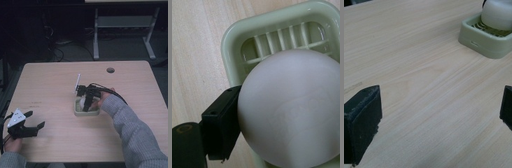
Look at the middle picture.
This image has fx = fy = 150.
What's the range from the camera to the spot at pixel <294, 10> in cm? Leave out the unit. 9.4
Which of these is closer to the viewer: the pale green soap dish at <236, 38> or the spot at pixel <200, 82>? pale green soap dish at <236, 38>
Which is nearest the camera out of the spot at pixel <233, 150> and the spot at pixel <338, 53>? spot at pixel <338, 53>
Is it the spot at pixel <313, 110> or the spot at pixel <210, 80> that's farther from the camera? spot at pixel <210, 80>
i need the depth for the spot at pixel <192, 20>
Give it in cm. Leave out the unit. 14.2
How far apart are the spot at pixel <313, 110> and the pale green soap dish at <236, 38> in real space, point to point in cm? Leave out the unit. 6.8
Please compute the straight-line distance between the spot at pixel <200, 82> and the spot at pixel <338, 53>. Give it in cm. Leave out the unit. 11.9
